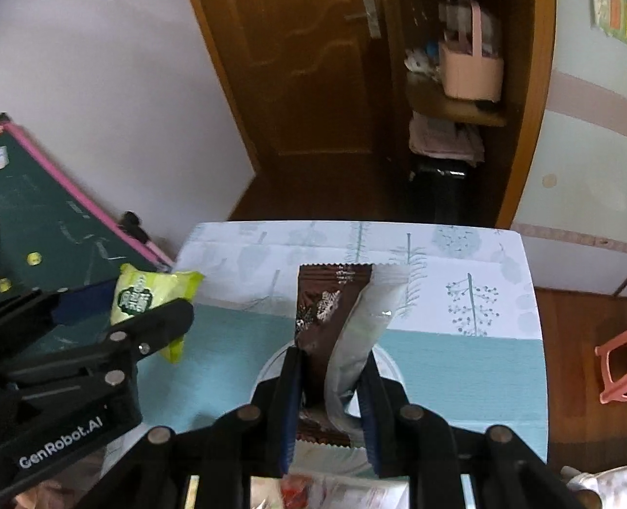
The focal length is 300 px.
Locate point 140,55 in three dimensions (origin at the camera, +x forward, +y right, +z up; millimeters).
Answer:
(817, -681, 793)

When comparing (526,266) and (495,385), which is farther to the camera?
(526,266)

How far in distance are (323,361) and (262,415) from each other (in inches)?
1.24

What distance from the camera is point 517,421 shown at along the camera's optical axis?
26.2 centimetres

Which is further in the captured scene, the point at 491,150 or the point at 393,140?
the point at 393,140

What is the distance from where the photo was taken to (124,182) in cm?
91.0

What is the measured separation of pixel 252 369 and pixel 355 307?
347 mm

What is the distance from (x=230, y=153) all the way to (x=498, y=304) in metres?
1.493

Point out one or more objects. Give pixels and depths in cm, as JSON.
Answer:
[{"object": "white round plate", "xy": [269, 366], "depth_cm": 39.2}, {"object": "brown snack packet", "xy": [322, 313], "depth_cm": 10.7}]

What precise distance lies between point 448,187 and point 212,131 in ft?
3.700

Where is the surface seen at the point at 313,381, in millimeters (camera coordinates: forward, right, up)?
(101, 0, -46)

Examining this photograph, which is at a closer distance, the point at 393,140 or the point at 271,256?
the point at 271,256

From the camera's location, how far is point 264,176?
1.800 m

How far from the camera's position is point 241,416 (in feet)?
0.239

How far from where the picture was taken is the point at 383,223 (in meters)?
0.517

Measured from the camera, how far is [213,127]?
4.423ft

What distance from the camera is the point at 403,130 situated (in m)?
1.281

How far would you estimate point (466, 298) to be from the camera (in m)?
0.390
